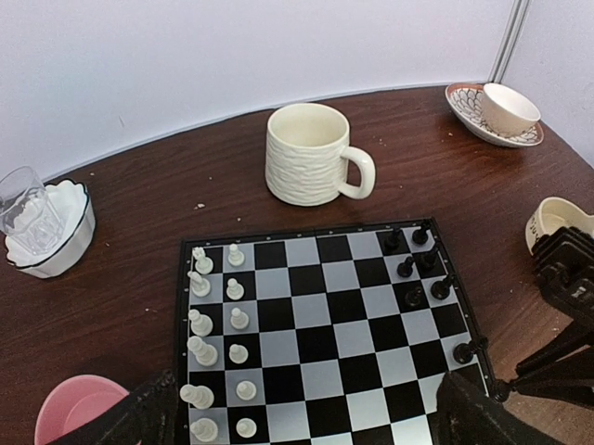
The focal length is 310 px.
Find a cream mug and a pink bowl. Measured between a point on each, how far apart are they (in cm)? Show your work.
Cream mug: at (312, 153), depth ≈ 30.7 cm
Pink bowl: at (79, 409), depth ≈ 20.3 cm
Gap in the image plane ≈ 32.3 cm
Depth gap = 30.7 − 20.3 = 10.4 cm
Total distance = √(gap in the image plane² + depth gap²) = √(32.3² + 10.4²) = 33.9 cm
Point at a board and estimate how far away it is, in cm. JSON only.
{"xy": [320, 320], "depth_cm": 26.7}
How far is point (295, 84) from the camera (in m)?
0.512
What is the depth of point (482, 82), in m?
0.674
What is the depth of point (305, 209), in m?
0.365
